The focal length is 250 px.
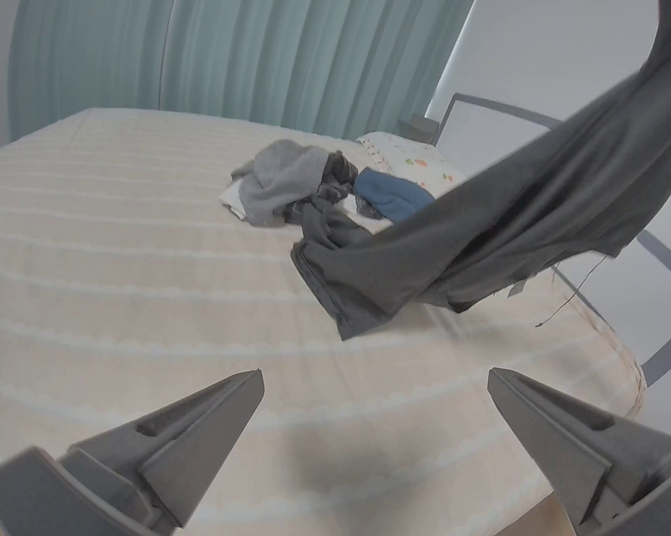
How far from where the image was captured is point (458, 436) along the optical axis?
21.5cm

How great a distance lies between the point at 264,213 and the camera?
0.409 metres

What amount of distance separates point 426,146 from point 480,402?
1.270 metres

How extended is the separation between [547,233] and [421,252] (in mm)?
107

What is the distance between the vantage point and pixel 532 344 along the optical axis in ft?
1.128

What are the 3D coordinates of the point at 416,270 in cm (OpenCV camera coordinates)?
(7.5, 0.2, 22.1)

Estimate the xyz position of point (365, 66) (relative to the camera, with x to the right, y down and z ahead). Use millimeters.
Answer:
(140, -1221, 1203)

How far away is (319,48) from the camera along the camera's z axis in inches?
43.24

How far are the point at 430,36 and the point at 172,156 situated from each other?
5.279 feet

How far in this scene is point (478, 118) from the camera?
0.909 meters

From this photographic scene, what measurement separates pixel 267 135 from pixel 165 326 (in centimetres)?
93.6

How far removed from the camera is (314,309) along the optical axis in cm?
31.9

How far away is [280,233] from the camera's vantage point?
429 mm

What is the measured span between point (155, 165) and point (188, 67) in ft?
3.677

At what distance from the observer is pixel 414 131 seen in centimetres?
135.7

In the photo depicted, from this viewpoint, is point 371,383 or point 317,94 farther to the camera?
point 317,94

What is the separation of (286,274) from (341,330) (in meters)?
0.118

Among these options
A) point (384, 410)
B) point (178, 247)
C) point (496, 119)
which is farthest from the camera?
point (496, 119)

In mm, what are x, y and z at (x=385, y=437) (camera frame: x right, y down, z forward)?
(43, 167, 210)

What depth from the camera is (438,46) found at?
1115mm

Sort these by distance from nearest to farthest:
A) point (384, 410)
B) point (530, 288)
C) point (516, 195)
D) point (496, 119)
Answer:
point (516, 195) < point (384, 410) < point (530, 288) < point (496, 119)

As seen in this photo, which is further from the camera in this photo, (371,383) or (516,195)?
(371,383)

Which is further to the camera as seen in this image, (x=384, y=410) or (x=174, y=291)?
(x=174, y=291)
